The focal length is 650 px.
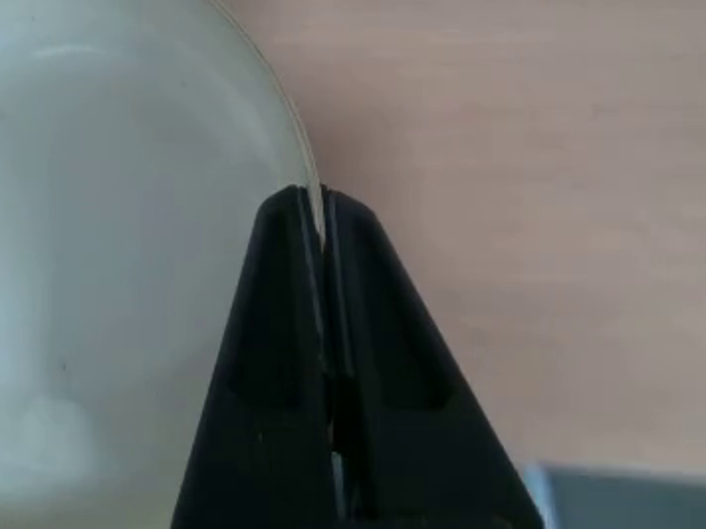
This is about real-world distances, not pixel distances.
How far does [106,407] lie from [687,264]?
0.170 m

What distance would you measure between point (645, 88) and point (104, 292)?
7.17 inches

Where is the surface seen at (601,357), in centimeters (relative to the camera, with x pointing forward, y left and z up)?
(20.0, -7.1, -2.7)

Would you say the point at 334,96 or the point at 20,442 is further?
the point at 334,96

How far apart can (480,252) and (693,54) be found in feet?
0.322

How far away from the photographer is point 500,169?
21.7 centimetres

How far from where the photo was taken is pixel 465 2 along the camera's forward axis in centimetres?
23.5

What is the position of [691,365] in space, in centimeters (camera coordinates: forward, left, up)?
(19.8, -9.5, -2.8)

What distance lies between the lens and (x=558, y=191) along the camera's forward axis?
0.214 metres

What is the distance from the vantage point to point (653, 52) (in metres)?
0.225

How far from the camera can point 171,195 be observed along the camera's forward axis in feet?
0.500

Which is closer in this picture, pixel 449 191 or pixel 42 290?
pixel 42 290

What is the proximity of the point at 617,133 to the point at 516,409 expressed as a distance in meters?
0.094

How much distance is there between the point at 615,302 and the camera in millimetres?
204

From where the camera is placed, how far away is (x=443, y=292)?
207mm

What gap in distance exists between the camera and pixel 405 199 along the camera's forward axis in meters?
0.216

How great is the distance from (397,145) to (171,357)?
0.111 metres

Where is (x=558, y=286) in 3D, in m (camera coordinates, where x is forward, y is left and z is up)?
(0.206, -0.061, -0.006)

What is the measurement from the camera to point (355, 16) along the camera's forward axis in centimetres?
23.7

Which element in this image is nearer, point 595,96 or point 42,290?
point 42,290

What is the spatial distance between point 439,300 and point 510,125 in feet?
0.210
